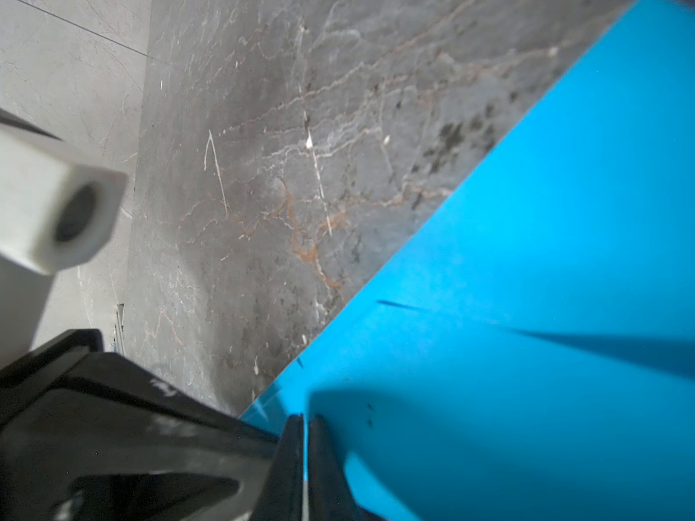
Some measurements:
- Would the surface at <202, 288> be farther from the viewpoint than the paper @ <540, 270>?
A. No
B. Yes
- B
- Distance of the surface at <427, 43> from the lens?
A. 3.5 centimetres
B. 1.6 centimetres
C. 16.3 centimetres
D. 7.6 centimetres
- D
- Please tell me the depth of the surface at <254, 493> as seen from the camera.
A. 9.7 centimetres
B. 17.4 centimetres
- A
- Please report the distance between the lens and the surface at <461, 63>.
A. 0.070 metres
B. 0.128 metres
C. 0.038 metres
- A
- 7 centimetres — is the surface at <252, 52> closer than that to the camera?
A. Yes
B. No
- B
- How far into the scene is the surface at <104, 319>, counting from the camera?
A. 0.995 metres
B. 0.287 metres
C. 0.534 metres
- C
